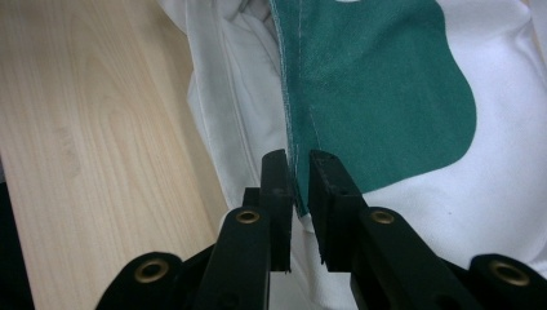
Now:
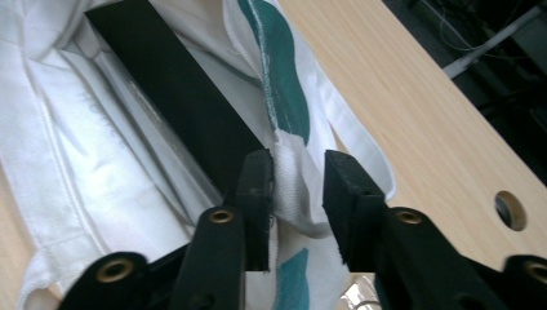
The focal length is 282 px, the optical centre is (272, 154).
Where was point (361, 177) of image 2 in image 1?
on the gripper
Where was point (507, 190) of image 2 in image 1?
out of view
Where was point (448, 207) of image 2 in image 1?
out of view
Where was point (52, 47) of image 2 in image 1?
[238, 9]
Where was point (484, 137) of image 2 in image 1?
out of view
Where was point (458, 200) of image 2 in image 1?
out of view
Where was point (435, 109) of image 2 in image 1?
out of view
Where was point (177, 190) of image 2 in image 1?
hidden
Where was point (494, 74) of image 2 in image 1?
out of view
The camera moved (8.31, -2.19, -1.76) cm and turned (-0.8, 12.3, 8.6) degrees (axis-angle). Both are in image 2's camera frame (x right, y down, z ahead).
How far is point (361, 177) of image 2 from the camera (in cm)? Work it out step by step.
In image 1: it moves with the camera, so can't triangulate
Depth ≈ 8.4 cm
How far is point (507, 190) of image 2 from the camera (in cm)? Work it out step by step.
In image 1: out of view, so can't triangulate
Depth ≈ 35.0 cm
